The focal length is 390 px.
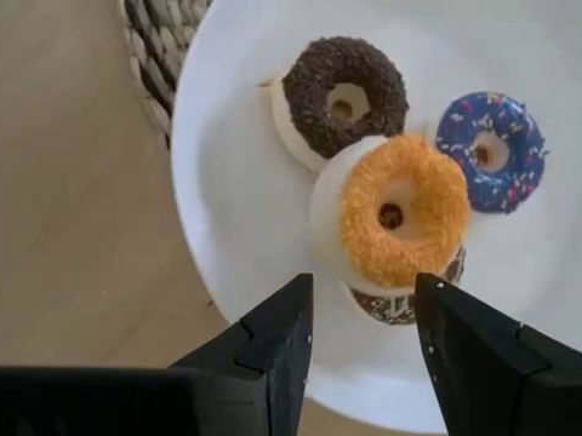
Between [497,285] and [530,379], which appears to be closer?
[530,379]

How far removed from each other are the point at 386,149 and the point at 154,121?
0.294 feet

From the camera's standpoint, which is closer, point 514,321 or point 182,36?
point 514,321

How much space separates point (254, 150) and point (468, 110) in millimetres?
81

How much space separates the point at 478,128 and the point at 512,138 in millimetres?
15

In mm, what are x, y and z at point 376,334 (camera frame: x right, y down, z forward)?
(33, 45, 147)

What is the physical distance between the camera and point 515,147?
0.145 meters

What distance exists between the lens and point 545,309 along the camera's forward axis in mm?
160

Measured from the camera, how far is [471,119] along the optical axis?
143 millimetres

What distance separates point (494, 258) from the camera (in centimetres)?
16.4

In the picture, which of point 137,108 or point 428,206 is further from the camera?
point 137,108

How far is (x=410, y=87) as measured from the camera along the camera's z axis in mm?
162

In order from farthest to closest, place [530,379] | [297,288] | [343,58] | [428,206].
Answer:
1. [343,58]
2. [428,206]
3. [297,288]
4. [530,379]

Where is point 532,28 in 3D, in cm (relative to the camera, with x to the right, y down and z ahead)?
(10.7, -8.4, 16.7)

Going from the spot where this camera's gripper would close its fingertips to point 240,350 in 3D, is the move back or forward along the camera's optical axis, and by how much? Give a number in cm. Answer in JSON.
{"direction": "back", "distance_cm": 4.3}

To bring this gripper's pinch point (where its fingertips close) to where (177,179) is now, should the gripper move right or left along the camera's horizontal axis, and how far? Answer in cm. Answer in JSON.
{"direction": "left", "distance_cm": 5.2}

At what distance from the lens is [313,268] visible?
0.482 feet

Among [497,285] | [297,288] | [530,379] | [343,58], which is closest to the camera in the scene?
[530,379]

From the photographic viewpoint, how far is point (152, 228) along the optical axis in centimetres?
15.1

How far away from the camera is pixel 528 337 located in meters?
0.065

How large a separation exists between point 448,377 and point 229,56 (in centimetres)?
11.8

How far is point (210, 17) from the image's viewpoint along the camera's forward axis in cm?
12.9

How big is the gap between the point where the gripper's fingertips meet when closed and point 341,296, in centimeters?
4.0

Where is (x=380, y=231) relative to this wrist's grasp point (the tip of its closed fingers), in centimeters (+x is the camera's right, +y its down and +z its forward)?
(0.8, -1.6, 0.3)

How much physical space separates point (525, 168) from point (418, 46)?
0.068 meters

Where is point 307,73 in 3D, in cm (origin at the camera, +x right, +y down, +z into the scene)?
(0.6, -4.9, 13.3)

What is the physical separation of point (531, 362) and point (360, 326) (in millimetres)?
91
